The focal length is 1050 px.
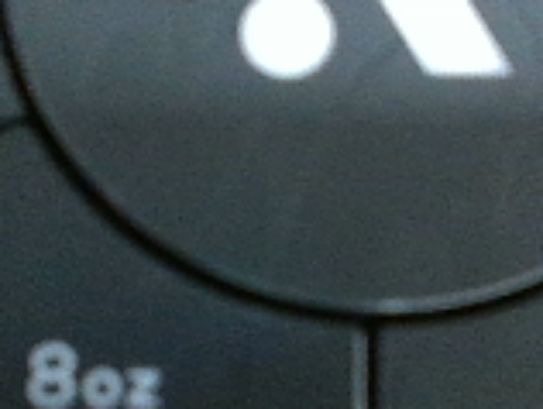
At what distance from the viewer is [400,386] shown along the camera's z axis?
0.05 m

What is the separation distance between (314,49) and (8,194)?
17mm

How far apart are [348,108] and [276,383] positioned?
0.01 metres

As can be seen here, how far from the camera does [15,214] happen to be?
0.05 metres

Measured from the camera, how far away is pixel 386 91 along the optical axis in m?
0.05

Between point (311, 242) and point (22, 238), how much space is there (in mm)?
14

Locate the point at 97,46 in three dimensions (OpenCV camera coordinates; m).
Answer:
(-0.009, -0.008, 0.054)

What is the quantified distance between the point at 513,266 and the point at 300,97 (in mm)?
14

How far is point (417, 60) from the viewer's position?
5.5 centimetres

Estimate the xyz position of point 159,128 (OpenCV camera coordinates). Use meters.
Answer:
(-0.006, -0.004, 0.054)

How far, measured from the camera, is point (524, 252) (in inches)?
2.09

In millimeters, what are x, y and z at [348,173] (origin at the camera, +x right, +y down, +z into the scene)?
(4, -2, 54)

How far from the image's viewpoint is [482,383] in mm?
52

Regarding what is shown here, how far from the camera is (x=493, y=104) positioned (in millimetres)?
54

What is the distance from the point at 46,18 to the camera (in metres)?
0.05

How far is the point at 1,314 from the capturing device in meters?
0.05
